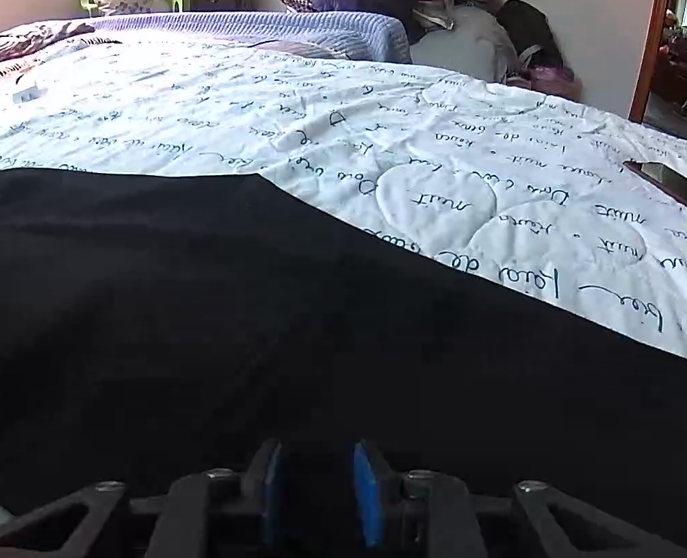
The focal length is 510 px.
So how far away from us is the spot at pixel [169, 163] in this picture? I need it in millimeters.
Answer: About 367 mm
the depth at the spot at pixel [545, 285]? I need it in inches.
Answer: About 10.1 in
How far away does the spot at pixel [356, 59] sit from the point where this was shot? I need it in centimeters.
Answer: About 113.6 cm
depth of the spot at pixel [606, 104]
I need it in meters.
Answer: About 2.285 m
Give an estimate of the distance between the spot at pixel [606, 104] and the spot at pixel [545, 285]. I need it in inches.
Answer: About 100.9 in
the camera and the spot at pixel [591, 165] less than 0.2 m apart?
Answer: No
